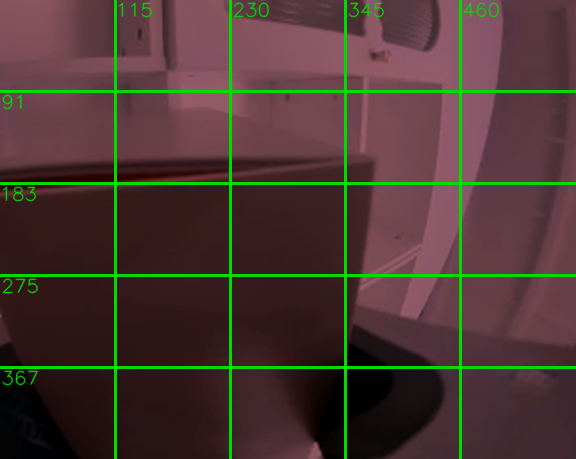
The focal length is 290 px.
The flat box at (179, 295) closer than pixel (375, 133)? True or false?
true
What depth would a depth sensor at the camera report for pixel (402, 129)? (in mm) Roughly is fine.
737
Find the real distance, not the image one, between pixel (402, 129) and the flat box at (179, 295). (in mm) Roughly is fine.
799
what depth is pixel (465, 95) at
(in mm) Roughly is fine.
1343
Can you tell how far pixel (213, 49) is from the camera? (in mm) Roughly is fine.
251
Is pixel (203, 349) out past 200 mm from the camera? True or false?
false
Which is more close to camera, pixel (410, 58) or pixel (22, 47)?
pixel (22, 47)
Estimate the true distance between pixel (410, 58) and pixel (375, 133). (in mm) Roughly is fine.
314
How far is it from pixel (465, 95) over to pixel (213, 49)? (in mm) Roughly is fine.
1556
